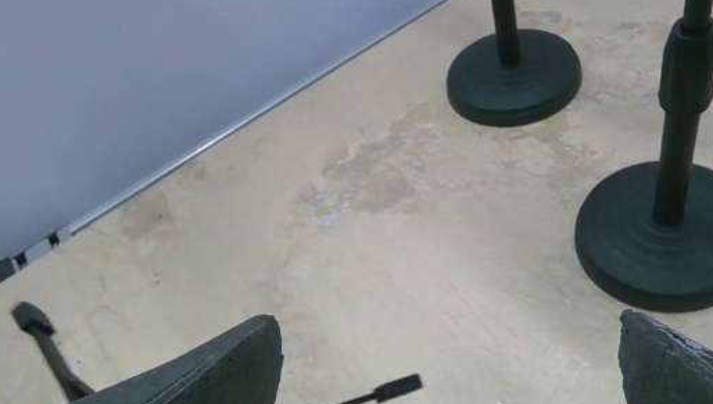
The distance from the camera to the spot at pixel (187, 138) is 61.3 centimetres.
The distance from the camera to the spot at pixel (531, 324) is 34.1 centimetres.
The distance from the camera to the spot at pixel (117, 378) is 41.4 centimetres.
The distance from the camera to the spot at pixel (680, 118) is 27.5 centimetres.
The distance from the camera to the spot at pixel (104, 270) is 49.1 centimetres.
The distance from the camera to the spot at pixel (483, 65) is 48.9 centimetres.
